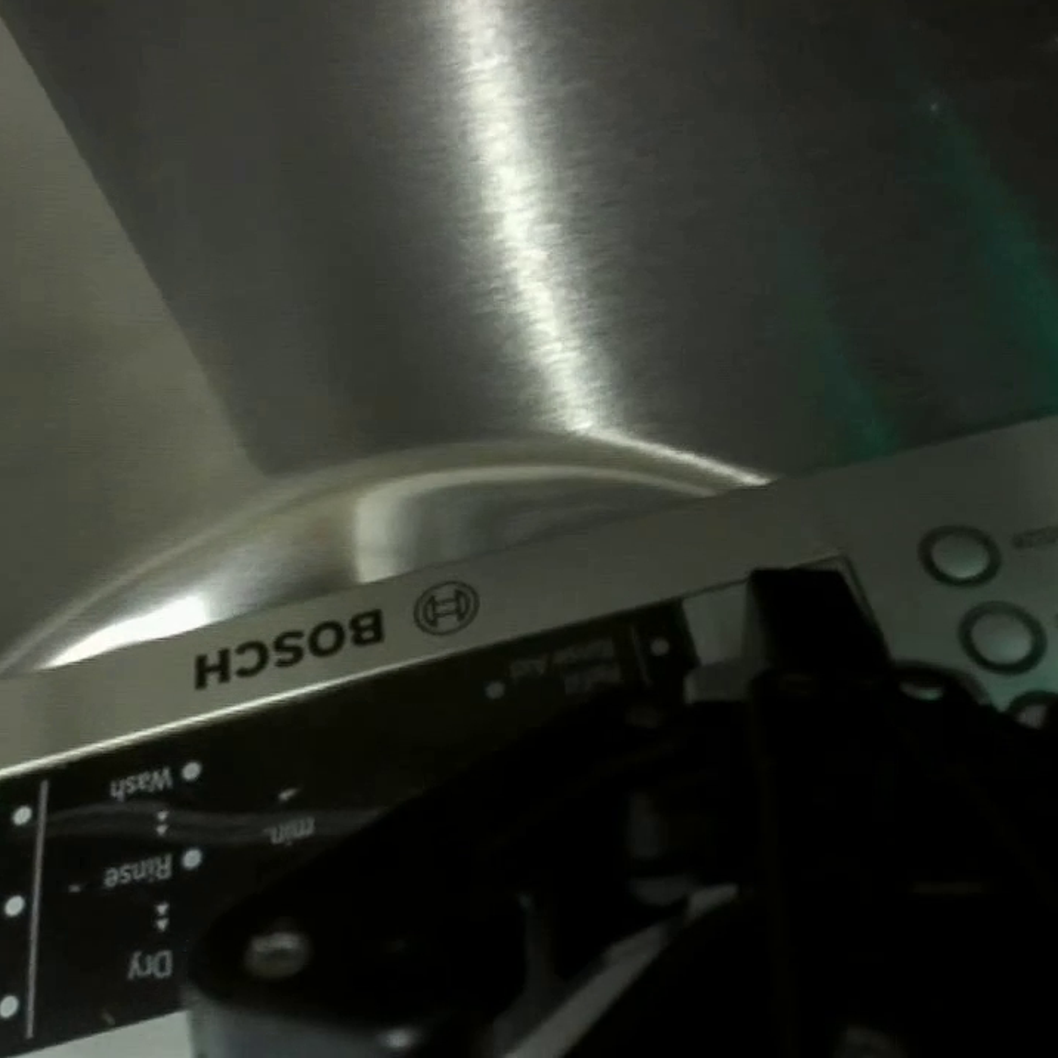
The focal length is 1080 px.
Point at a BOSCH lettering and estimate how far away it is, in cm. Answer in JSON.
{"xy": [275, 653], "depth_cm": 19.0}
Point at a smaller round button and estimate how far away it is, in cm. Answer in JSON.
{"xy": [959, 553], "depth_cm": 18.6}
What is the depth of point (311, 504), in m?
0.237
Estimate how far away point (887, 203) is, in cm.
28.2
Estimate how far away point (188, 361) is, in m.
0.281
